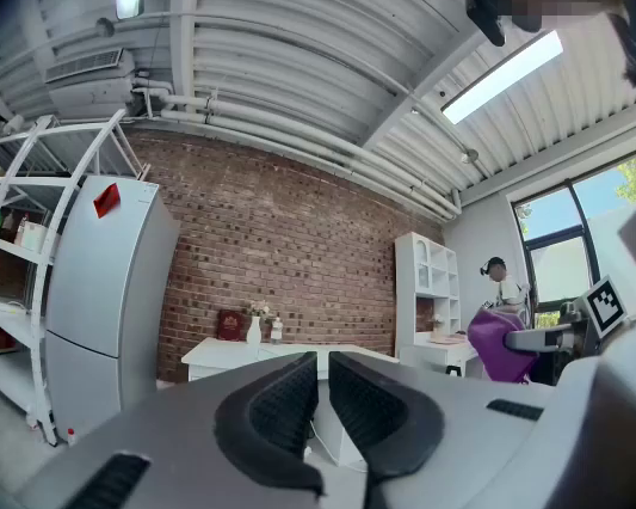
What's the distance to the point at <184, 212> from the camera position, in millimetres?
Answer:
1274 millimetres
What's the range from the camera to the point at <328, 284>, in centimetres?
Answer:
162.4 centimetres
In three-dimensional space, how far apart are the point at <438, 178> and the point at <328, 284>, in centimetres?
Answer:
226.4 centimetres
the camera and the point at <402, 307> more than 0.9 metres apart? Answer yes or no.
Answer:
Yes
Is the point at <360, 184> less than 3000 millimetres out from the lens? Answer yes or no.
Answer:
Yes
